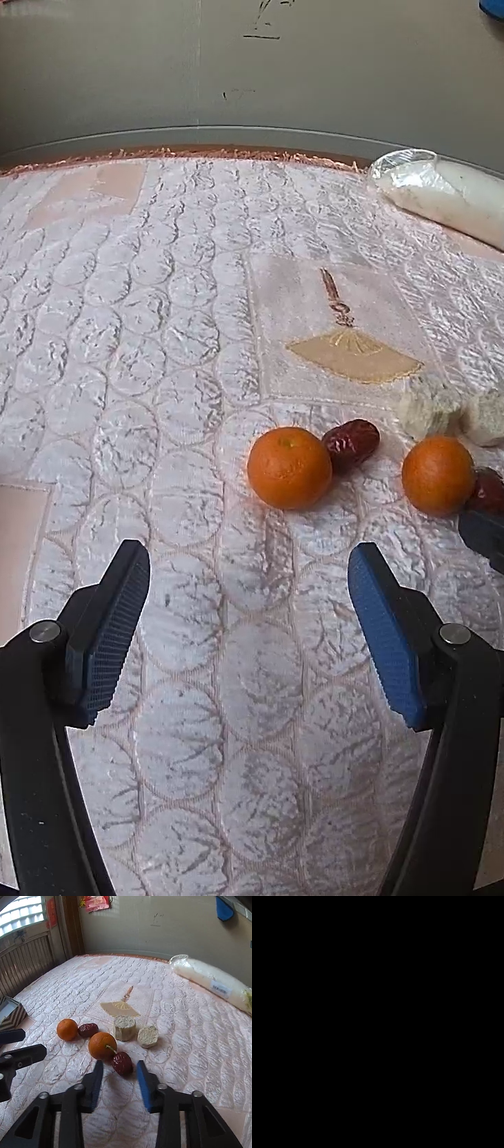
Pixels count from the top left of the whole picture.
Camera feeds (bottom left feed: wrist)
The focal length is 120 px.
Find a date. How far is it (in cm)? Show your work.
Location: (122, 1065)
Edge pixels: (114, 1056), (132, 1073)
Size in pixels = sqrt((132 - 114)**2 + (1073 - 1056)**2) = 25 px
Actual size ~ 2.7 cm
Distance from the camera = focal length * actual size / size in pixels = 120 * 2.7 / 25 = 13.0 cm
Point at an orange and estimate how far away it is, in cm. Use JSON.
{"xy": [102, 1045], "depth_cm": 12.5}
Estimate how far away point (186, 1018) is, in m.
0.177
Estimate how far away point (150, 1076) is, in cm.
9.2
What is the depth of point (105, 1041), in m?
0.126
